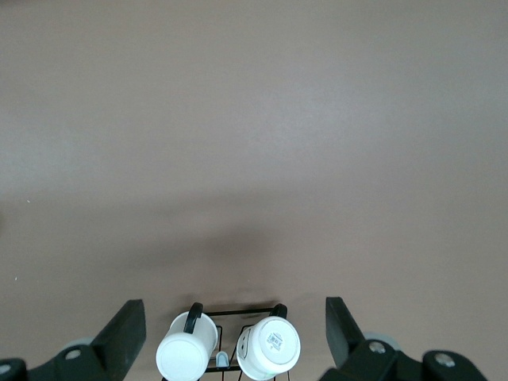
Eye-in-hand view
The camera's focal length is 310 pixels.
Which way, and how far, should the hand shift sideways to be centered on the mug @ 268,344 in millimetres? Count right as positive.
+35
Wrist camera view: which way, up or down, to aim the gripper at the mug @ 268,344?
down
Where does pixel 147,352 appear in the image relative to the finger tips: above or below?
below
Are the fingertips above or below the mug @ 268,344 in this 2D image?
above
